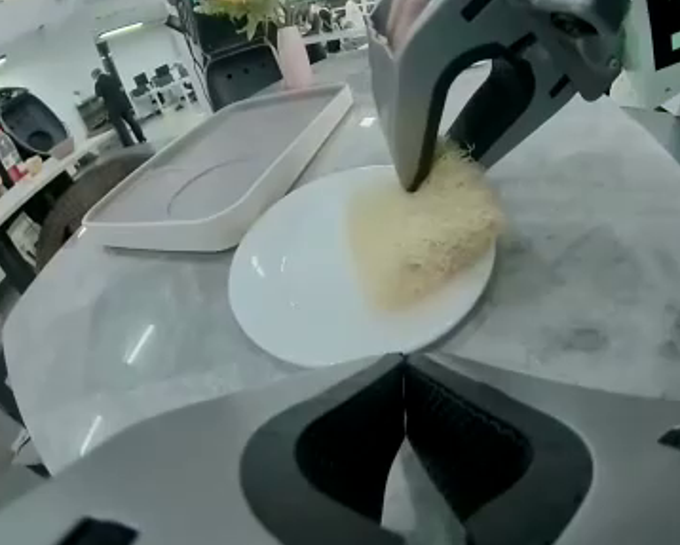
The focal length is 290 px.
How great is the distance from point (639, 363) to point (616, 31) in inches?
5.25

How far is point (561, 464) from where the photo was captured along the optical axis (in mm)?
41

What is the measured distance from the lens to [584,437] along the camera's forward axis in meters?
0.04

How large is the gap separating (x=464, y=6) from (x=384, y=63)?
42 millimetres

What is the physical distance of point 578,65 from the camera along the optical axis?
0.08 metres

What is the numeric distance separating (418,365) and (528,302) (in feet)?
0.21

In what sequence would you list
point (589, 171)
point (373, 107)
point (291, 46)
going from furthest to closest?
point (291, 46), point (373, 107), point (589, 171)

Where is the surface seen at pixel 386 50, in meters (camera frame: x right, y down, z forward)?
(0.016, -0.092, 0.096)

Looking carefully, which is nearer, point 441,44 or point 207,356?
point 441,44

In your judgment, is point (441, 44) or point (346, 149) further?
point (346, 149)

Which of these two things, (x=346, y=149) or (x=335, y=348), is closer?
(x=335, y=348)

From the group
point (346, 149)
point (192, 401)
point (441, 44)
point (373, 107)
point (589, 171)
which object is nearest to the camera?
point (441, 44)

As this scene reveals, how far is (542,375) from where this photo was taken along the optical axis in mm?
99

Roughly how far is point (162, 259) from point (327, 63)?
72.2 cm

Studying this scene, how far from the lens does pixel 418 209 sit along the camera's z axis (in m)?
0.14

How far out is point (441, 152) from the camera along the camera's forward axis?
0.14 metres

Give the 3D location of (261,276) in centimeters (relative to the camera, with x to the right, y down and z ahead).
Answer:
(-4.6, 0.3, 17.0)

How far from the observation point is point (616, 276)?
10.9cm

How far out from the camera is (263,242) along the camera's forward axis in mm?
187

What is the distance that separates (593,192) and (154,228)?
12.65 inches

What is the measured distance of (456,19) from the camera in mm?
72

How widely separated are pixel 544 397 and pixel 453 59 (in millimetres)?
120

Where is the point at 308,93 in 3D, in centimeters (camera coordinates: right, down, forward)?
(-5.7, -26.3, 38.3)
